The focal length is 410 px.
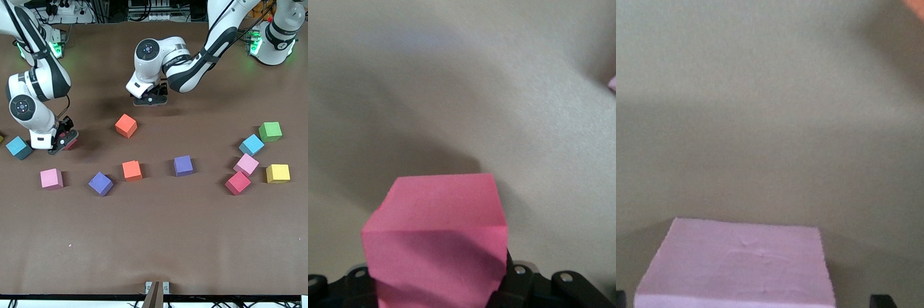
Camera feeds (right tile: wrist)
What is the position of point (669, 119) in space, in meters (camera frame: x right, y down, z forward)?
(-0.040, -0.014, 0.166)

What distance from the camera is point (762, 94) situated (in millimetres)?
164

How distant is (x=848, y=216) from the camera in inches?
7.04

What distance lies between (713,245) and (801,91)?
6.9 cm

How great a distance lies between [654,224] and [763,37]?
9.2 centimetres

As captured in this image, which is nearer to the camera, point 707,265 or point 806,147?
point 707,265

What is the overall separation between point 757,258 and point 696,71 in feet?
0.247

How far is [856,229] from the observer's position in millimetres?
180

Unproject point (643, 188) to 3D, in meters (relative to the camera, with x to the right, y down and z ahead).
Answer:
(-0.054, 0.015, 0.175)

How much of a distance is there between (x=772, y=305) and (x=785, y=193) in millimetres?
58

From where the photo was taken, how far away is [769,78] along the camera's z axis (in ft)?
0.532

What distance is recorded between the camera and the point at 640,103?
16.5cm

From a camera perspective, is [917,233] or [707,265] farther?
[917,233]

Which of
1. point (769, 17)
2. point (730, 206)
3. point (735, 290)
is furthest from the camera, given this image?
point (730, 206)

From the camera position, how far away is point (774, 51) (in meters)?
0.159

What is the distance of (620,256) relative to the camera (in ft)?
0.602

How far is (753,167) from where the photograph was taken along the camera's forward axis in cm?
17.2

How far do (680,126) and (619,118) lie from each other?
24 millimetres

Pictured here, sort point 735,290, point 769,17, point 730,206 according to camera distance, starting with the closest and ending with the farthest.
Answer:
point 735,290, point 769,17, point 730,206

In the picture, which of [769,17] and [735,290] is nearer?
[735,290]

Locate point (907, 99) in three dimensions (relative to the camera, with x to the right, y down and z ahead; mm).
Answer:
(55, -22, 165)

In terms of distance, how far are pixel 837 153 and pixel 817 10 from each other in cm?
5.7

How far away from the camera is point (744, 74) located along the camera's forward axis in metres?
0.162
